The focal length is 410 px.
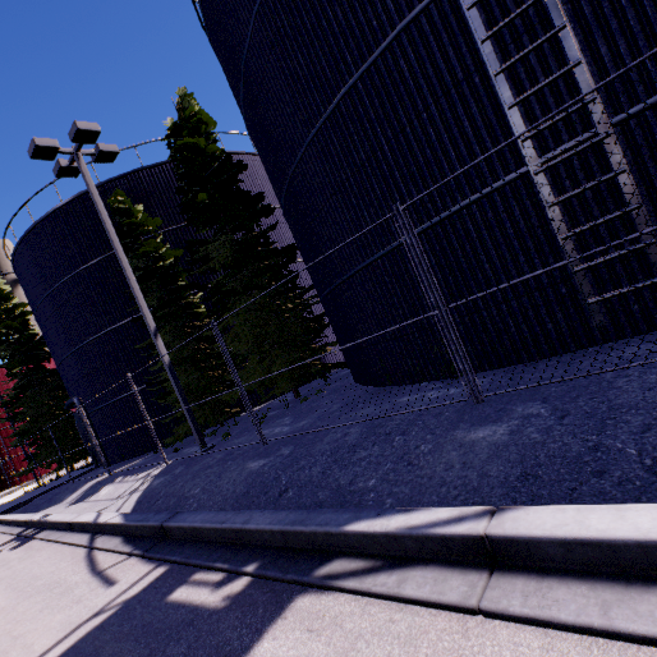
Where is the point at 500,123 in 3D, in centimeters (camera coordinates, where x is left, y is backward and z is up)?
(-264, -669, 316)

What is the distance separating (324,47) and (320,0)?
0.75 metres

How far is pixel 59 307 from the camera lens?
64.3 feet

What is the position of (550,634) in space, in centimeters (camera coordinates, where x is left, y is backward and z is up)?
(-117, -213, -162)

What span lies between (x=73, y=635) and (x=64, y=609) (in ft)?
3.47

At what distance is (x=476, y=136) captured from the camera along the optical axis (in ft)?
22.7

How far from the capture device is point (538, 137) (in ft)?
21.1

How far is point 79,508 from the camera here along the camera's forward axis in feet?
43.5

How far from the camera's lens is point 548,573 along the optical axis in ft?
8.04

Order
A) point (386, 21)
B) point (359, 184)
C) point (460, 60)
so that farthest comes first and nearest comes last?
point (359, 184), point (386, 21), point (460, 60)

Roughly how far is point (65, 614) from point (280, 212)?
1997 centimetres

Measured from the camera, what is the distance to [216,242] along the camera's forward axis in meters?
15.4

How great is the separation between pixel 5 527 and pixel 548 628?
60.6 feet

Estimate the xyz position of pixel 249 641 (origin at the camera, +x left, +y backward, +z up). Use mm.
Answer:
(604, -2961, -2390)

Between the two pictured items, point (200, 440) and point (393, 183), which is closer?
point (393, 183)

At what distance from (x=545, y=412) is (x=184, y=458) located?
10880 mm

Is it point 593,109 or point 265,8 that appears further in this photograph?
point 265,8

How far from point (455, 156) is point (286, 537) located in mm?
6426

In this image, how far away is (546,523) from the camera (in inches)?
101

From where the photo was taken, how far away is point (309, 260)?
40.1 ft

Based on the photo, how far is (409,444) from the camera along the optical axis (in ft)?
19.3

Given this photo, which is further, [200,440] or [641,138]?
[200,440]

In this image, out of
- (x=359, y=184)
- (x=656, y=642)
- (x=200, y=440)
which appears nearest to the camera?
(x=656, y=642)
